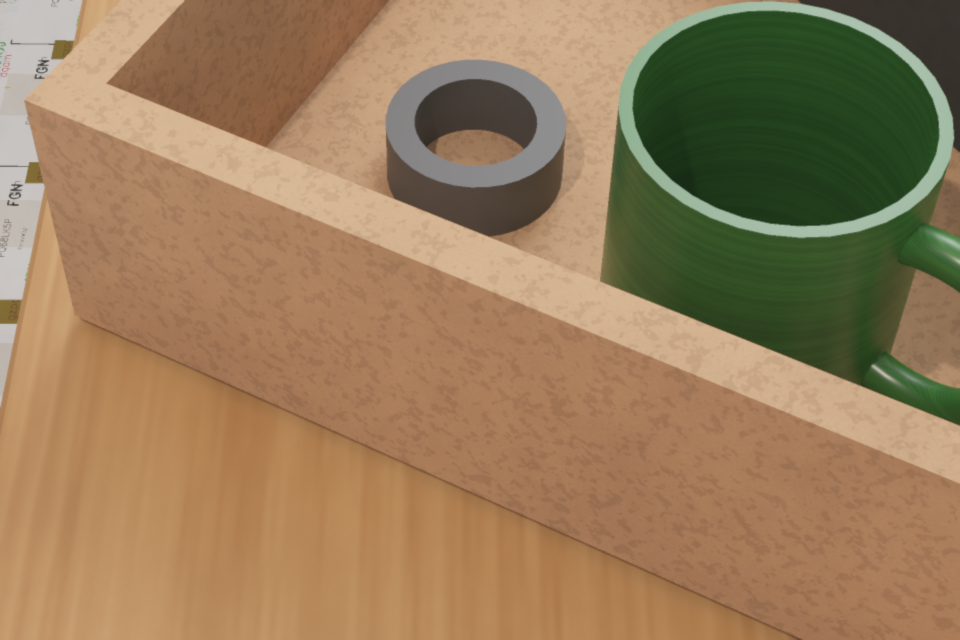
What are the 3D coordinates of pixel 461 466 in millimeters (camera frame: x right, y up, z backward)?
(-4, -34, -433)

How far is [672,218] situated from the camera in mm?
393

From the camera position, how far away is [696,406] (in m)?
0.37

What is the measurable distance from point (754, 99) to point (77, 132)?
0.521 feet

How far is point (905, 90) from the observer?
419 millimetres

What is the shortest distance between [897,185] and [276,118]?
0.17 meters

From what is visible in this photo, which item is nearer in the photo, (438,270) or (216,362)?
(438,270)

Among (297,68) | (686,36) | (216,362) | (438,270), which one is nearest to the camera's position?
(438,270)

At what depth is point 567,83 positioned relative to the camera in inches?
20.57

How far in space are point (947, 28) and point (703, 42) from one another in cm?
9.6

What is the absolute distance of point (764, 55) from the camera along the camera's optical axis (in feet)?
1.43

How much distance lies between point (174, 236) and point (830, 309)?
14.7 centimetres

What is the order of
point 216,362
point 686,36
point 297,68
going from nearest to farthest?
point 686,36 < point 216,362 < point 297,68

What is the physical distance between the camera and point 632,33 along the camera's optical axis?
1.758 ft

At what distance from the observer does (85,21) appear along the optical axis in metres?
0.54

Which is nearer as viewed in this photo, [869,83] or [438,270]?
[438,270]

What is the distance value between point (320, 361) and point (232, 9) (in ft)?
0.30

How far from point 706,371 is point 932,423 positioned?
1.75 inches

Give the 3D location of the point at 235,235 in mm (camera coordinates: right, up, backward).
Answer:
(-54, 19, -410)

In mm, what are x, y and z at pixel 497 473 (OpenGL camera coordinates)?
(4, -35, -427)

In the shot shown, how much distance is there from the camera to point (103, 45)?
16.68 inches

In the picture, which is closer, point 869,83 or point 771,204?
point 869,83

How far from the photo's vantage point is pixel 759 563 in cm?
40.2
